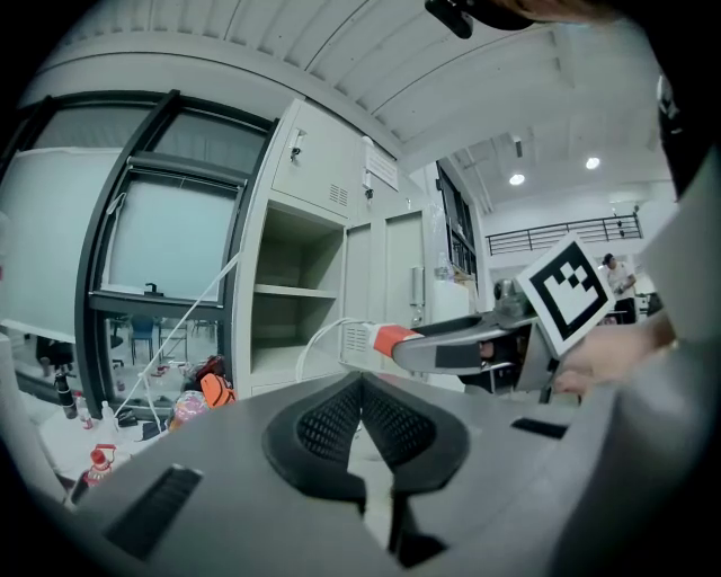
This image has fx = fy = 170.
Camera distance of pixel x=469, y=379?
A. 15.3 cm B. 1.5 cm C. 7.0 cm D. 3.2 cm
A
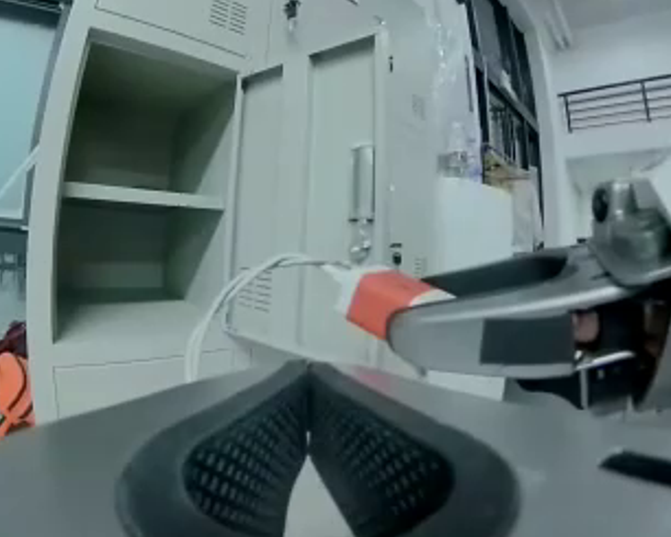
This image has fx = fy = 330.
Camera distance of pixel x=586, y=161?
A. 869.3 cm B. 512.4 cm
B
